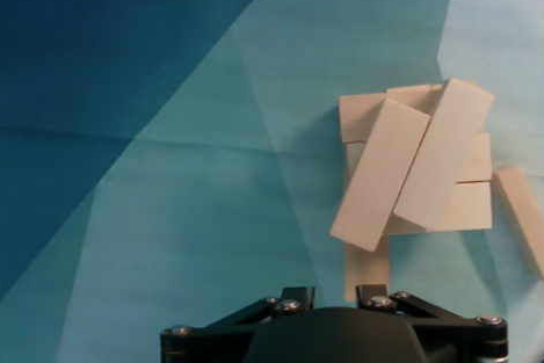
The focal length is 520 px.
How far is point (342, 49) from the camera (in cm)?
34.7
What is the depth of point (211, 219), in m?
0.350
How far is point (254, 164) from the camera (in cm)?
34.9
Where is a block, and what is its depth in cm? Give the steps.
Pixel: (512, 189)
Edges: (513, 231), (543, 217)
Apparent span = √((543 − 513)² + (231 − 217)²) = 33 px
Real span ≈ 2.1 cm
Depth = focal length × real span ÷ apparent span = 520 × 2.1 ÷ 33 = 33.1 cm
